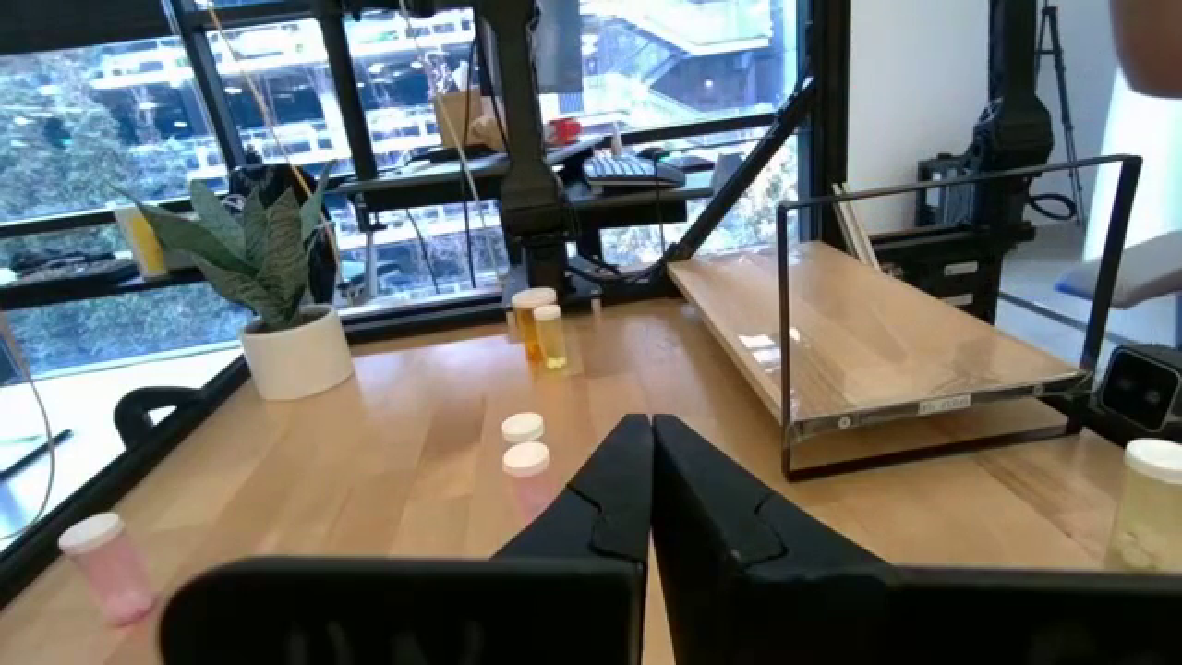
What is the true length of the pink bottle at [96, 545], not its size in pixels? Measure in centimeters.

6.5 cm

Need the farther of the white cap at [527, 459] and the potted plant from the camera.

the potted plant

